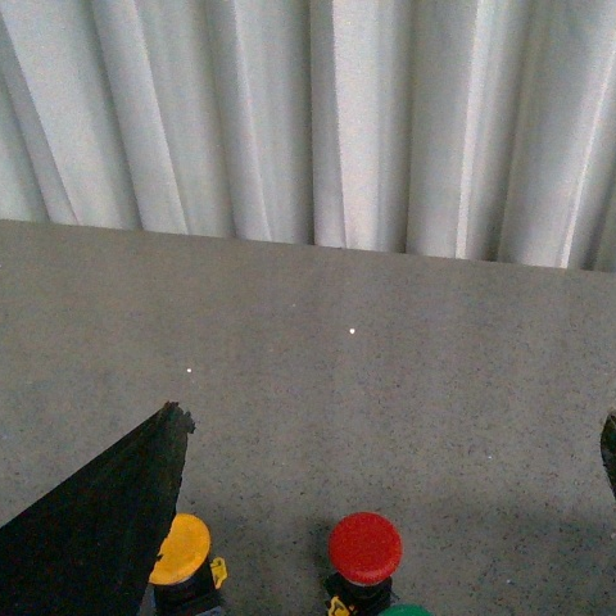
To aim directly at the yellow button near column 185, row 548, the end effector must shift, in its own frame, down.
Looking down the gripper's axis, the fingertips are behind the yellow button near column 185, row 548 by 89 millimeters.
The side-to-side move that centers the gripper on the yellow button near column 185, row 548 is 90 millimeters left.
